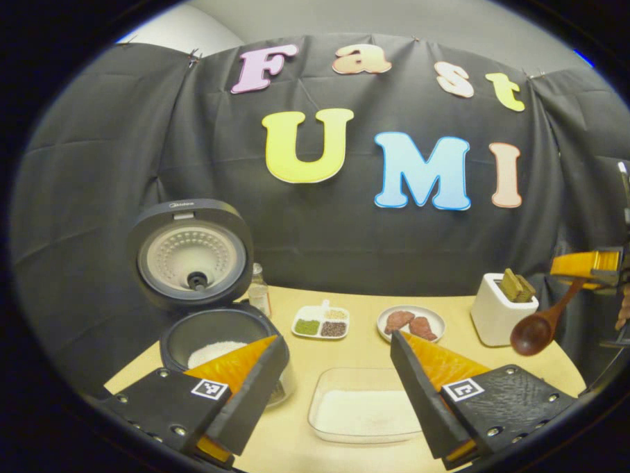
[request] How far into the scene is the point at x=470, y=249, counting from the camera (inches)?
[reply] 30.2
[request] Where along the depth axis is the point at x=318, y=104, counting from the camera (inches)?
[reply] 29.4
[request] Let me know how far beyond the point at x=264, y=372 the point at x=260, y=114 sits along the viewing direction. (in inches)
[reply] 27.6
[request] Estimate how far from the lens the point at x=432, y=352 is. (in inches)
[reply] 3.8
